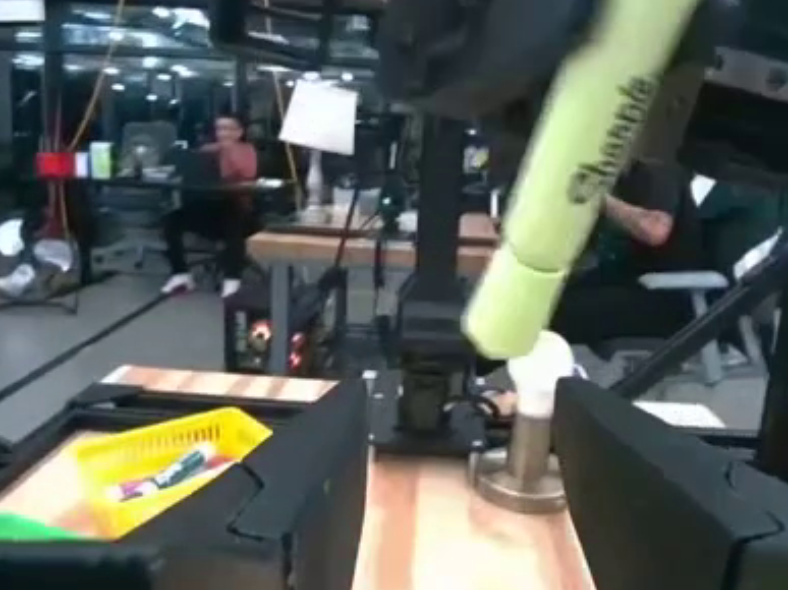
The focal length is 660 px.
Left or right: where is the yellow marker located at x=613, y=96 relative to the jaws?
I'm going with right.
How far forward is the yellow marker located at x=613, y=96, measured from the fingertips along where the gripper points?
Roughly 28 mm.
